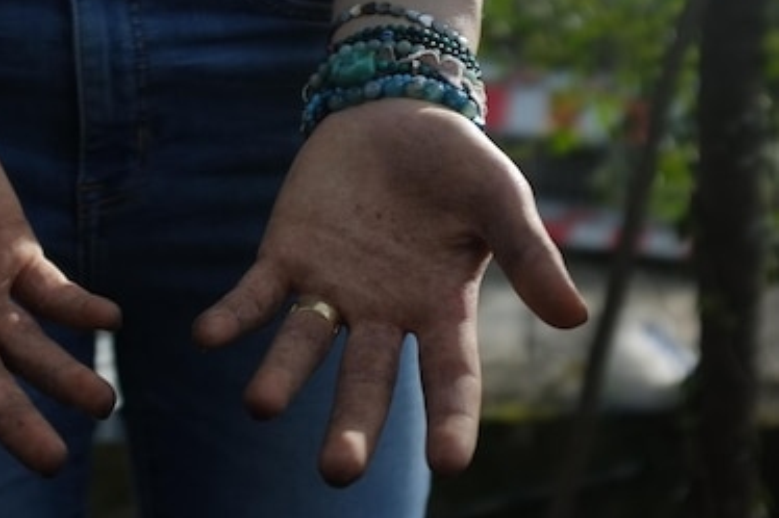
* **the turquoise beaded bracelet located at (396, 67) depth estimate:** 97.6cm
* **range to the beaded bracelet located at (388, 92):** 97.4cm
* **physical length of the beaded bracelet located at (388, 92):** 6.5cm
